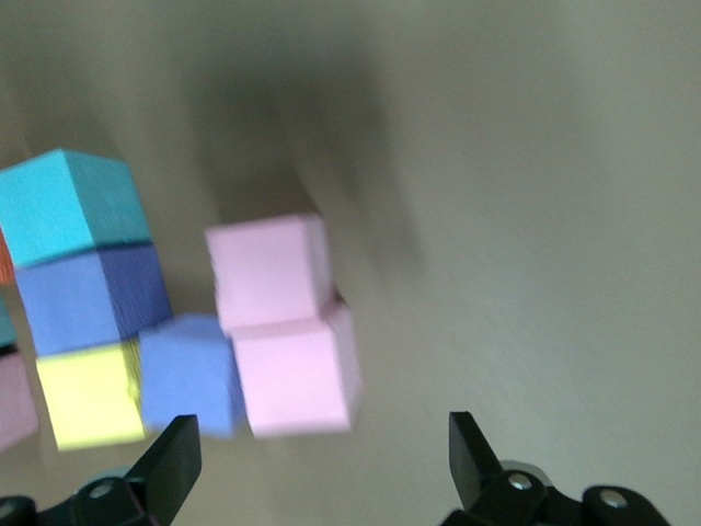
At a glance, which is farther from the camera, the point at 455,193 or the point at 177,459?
the point at 455,193

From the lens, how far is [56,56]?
1.028ft

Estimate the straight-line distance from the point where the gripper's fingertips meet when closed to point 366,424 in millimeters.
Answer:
160

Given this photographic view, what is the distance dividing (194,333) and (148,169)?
0.431 ft

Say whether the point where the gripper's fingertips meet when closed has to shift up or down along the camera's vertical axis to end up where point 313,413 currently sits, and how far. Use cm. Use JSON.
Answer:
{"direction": "down", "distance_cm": 2.7}

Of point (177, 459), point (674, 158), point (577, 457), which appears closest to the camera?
point (177, 459)

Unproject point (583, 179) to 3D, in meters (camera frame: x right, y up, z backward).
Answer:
(0.152, 0.056, -0.277)

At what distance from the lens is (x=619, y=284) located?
28.1cm

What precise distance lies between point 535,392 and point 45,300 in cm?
33.1

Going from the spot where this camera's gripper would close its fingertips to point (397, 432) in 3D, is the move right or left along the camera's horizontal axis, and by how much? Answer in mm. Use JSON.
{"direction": "right", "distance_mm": 43}

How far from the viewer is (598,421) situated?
11.48 inches

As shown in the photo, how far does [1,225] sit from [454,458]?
0.296 m

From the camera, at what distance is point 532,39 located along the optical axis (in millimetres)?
272

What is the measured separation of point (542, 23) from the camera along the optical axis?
27.1 centimetres

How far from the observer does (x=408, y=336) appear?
0.302m

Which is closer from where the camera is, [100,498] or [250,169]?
[100,498]

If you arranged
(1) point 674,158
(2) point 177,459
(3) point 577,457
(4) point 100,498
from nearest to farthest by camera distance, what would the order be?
1. (4) point 100,498
2. (2) point 177,459
3. (1) point 674,158
4. (3) point 577,457

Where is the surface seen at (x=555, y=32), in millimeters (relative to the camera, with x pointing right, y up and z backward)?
(130, 150, -270)

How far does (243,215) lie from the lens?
0.308 m

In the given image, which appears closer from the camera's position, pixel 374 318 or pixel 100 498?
pixel 100 498

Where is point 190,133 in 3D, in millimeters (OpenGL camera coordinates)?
(-119, 96, -306)

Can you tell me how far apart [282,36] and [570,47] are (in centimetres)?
19.1

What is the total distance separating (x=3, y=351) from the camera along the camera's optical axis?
335 mm

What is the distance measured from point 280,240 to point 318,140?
0.093 metres

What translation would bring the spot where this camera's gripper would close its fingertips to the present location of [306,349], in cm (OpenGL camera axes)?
(-1.6, 1.2, -7.8)

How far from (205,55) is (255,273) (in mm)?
171

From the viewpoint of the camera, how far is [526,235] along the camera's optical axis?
285 mm
